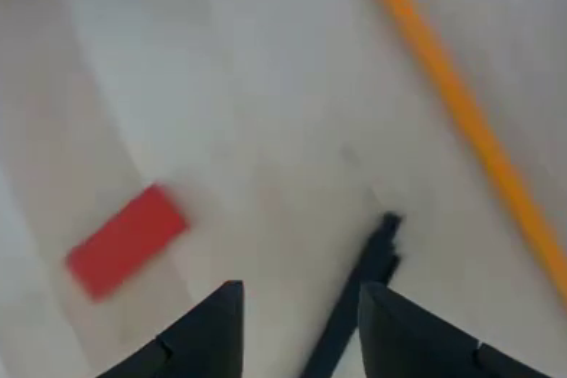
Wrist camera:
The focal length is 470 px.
1. Scanning the image column by column from left to right, which do you reach first, the pencil located at x=492, y=163 or the black pen located at x=332, y=335?
the black pen
2. To move the pencil located at x=492, y=163 closer to the middle of the picture, which way would it have to go, right or left?
left
